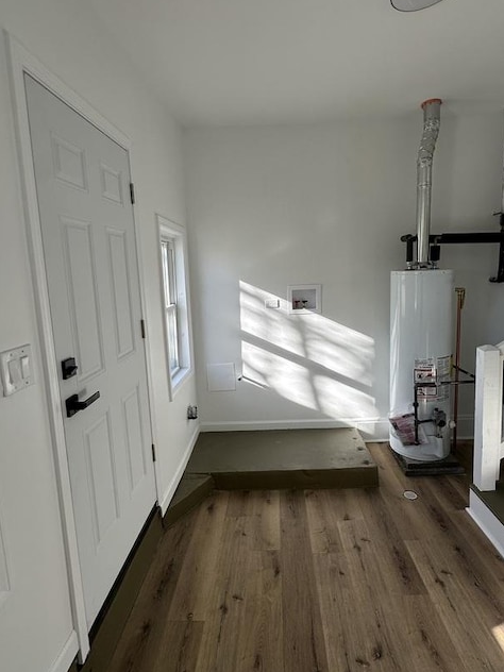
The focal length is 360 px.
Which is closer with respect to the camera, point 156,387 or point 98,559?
point 98,559

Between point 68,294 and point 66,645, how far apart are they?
1.19 meters

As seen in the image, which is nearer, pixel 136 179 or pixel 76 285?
pixel 76 285

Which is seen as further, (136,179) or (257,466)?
(257,466)

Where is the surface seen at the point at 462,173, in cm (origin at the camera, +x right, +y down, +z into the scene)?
(169, -131, 268)

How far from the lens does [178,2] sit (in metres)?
1.43

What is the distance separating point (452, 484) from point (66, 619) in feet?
7.78

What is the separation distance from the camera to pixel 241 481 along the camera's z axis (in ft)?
8.52

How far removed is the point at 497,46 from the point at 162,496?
3119mm

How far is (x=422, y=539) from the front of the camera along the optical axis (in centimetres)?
204

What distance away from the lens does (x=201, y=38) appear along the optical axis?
167 centimetres

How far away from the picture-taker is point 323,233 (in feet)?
9.37

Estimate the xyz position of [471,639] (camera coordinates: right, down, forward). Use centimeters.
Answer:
(91, 124, 151)

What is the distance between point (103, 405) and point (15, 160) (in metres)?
0.96

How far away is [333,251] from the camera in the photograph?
113 inches

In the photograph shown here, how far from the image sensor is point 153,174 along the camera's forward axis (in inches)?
84.4

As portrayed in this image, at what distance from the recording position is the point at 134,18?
4.96ft

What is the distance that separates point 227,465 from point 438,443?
159cm

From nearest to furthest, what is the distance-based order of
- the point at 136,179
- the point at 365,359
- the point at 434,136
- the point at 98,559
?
1. the point at 98,559
2. the point at 136,179
3. the point at 434,136
4. the point at 365,359

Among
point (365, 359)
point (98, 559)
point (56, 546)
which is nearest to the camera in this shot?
point (56, 546)

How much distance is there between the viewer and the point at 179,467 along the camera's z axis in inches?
101

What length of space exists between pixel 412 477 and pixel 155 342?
2.06 meters

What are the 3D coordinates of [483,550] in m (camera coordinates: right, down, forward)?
(1.25, 1.14, 1.94)
